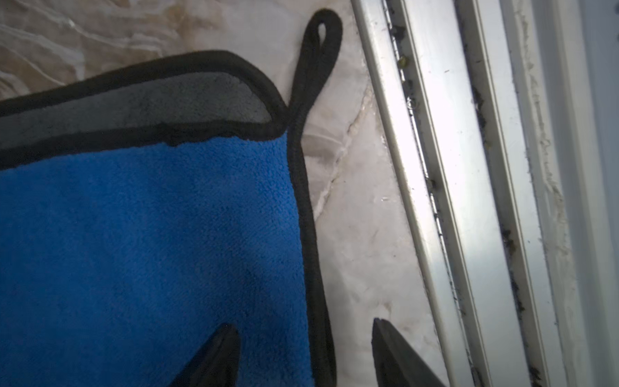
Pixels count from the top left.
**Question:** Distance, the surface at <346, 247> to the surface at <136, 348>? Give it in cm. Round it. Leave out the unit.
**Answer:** 13

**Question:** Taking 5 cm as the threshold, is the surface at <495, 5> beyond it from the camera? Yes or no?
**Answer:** Yes.

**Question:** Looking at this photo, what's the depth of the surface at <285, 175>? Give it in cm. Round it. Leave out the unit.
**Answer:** 11

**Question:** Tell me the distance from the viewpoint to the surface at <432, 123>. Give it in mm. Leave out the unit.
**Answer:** 114

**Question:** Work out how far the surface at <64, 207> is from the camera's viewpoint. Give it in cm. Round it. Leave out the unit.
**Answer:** 12

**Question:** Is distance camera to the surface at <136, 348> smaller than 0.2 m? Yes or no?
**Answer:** Yes.

